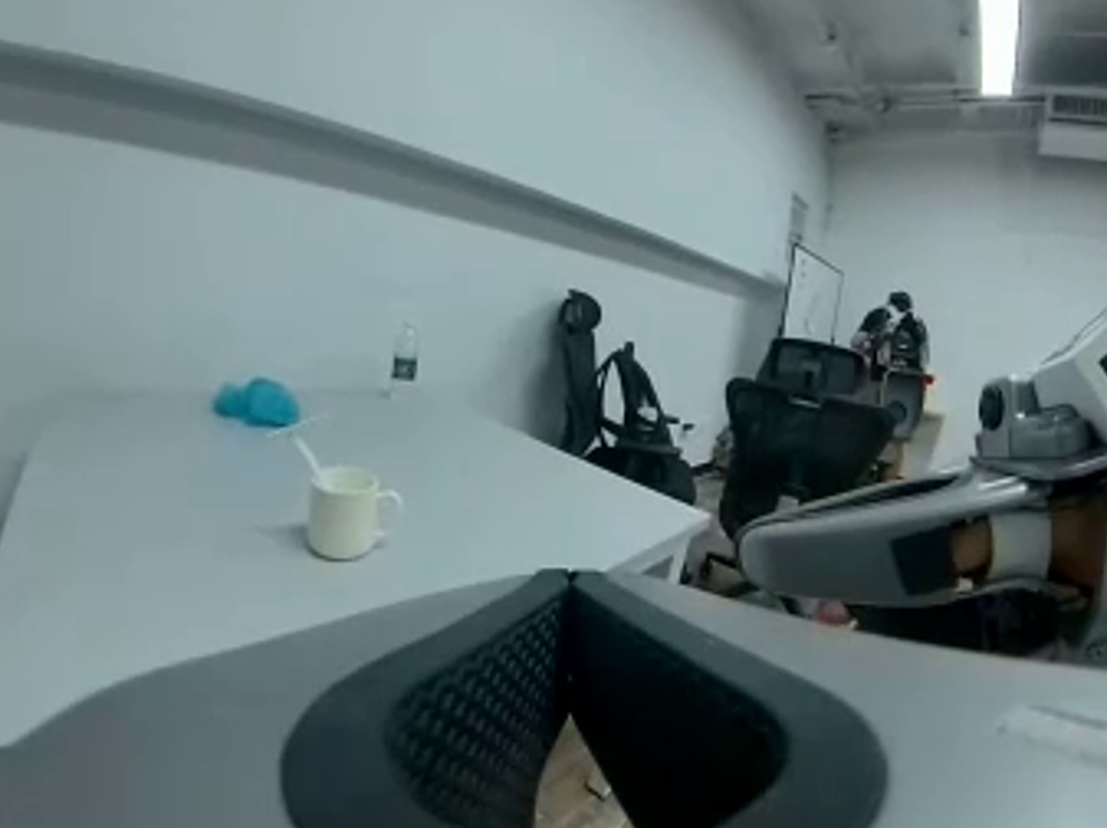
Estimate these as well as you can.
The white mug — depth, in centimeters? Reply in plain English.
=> The white mug sits about 53.5 cm away.
